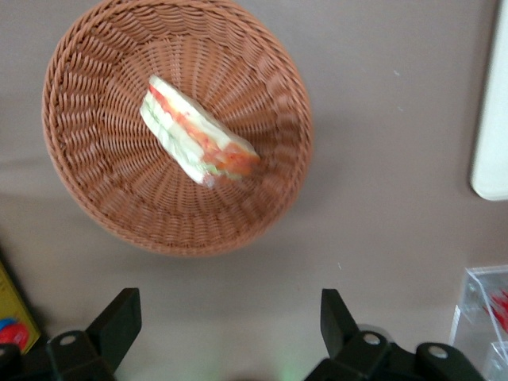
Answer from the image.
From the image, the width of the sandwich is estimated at 56 mm.
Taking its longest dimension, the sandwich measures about 144 mm.
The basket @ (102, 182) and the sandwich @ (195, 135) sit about 169 mm from each other.
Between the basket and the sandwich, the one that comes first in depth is the sandwich.
